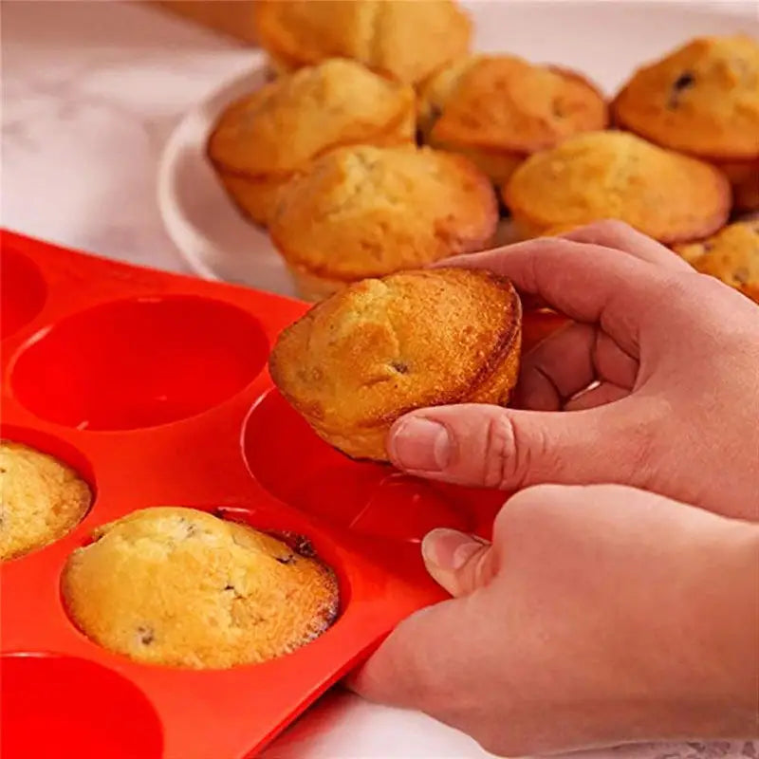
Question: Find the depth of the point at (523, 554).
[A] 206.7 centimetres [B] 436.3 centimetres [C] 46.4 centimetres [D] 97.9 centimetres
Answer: [C] 46.4 centimetres

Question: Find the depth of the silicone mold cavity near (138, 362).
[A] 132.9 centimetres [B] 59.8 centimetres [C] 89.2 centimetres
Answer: [B] 59.8 centimetres

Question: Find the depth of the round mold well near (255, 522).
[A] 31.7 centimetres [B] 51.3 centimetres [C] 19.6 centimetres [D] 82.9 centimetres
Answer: [B] 51.3 centimetres

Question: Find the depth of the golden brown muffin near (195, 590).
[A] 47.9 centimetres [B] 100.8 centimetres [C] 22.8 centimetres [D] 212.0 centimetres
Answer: [A] 47.9 centimetres

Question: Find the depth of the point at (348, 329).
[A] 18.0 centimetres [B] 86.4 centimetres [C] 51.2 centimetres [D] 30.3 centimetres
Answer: [C] 51.2 centimetres

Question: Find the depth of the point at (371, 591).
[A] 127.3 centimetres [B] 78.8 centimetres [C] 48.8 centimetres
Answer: [C] 48.8 centimetres

